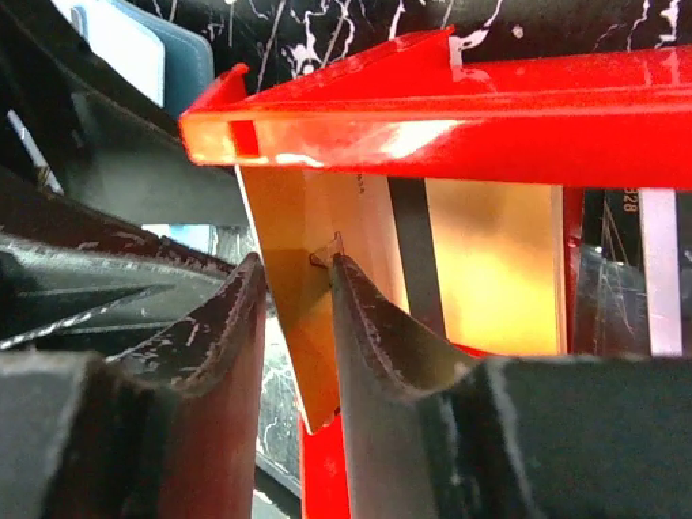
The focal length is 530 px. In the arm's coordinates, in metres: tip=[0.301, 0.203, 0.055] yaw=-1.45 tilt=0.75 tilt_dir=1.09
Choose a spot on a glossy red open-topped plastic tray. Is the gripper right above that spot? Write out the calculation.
Glossy red open-topped plastic tray: pixel (635, 118)
Going straight down, the gripper lands at: (383, 206)
Gap right in the image ≈ 0.073 m
Gap up in the image ≈ 0.067 m
Image right, in the arm's axes = (cos(yaw), sin(yaw)) = (cos(-1.45), sin(-1.45)) = (0.121, -0.993)
Image up, in the arm's axes = (-sin(yaw), cos(yaw)) = (0.993, 0.121)
Move = gap right * image right + gap up * image up = 0.073 * (0.121, -0.993) + 0.067 * (0.993, 0.121) = (0.075, -0.064) m
Goal = tip + move = (0.301, 0.203) + (0.075, -0.064) = (0.376, 0.139) m
Length of the move = sqrt(0.075^2 + (-0.064)^2) = 0.099 m
Lined up (within 0.02 m)? 0.099 >= 0.02, so no
